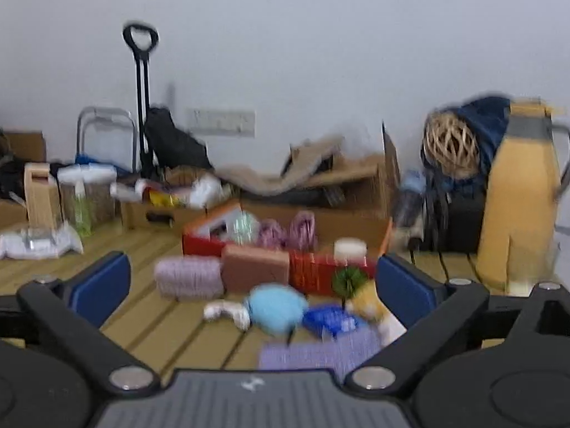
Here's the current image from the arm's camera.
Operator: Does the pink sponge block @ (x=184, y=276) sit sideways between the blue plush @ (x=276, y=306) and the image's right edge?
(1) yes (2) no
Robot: 2
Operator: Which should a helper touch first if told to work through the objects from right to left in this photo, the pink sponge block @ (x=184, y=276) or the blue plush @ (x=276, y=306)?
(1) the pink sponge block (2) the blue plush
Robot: 2
